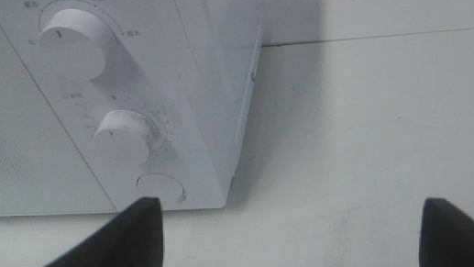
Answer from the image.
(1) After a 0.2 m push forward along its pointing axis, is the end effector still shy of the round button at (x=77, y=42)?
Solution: no
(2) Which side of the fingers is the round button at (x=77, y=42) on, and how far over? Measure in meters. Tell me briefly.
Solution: I'd say 0.112 m left.
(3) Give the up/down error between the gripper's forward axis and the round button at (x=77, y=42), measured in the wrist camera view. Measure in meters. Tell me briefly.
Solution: About 0.018 m up.
